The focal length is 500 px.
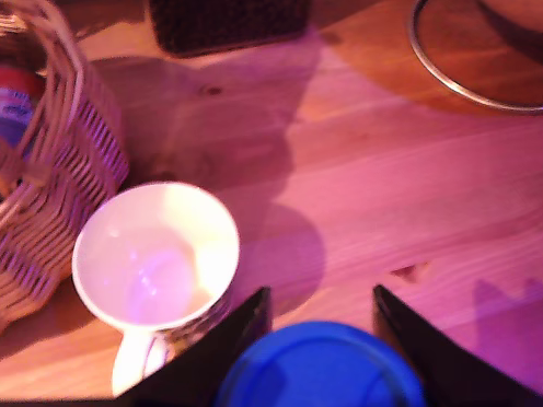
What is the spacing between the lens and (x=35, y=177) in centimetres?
22.8

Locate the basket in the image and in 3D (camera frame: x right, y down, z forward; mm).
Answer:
(23, 210), at (-113, 3, 234)

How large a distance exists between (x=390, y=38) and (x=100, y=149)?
291mm

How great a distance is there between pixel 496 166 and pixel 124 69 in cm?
31.5

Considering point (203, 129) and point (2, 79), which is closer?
point (2, 79)

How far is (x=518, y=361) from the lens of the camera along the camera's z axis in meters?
0.312

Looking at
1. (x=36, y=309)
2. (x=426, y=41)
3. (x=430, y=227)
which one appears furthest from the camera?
(x=426, y=41)

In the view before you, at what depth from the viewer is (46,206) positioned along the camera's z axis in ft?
0.809

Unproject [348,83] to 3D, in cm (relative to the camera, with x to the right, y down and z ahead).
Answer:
(6.7, -10.4, 42.5)

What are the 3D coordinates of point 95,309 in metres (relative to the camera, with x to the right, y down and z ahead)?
(-0.082, 0.049, 0.239)

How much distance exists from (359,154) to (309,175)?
4.6cm

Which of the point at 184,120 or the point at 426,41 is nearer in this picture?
the point at 184,120

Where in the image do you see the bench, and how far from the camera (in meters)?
(406, 189), 0.373 meters

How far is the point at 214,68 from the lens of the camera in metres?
0.427

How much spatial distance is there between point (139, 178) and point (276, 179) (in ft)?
0.329

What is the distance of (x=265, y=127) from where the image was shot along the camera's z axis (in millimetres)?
398

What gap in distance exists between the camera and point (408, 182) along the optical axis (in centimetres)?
37.7

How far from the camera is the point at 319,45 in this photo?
44.5cm

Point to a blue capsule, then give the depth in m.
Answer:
(319, 391), 0.081 m

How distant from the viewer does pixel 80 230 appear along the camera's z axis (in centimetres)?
28.0
